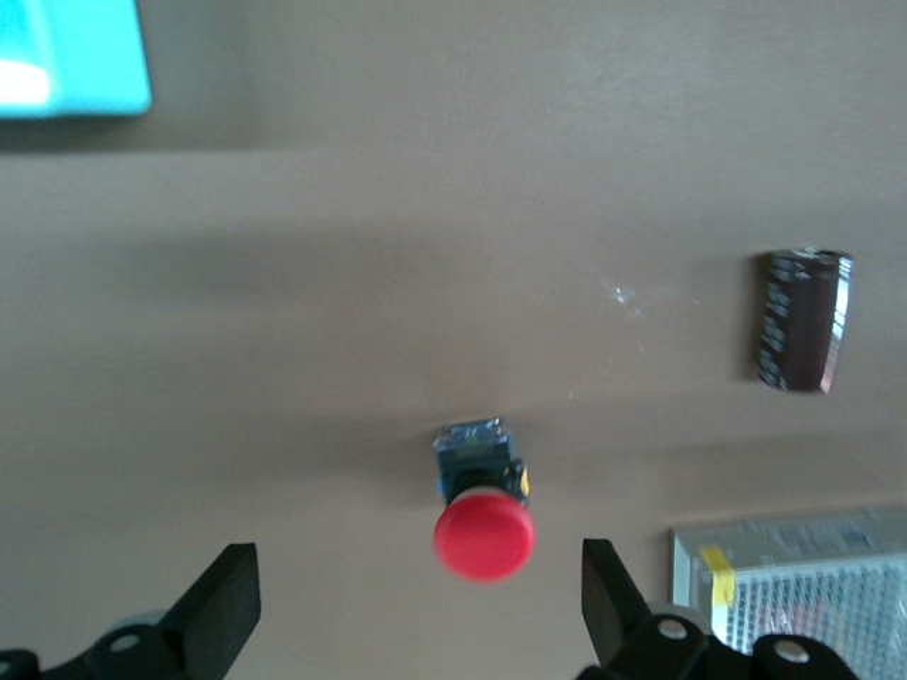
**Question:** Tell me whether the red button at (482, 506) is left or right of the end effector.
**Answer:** The answer is right.

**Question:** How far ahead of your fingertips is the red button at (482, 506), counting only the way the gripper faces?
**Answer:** The red button at (482, 506): 0.043 m.

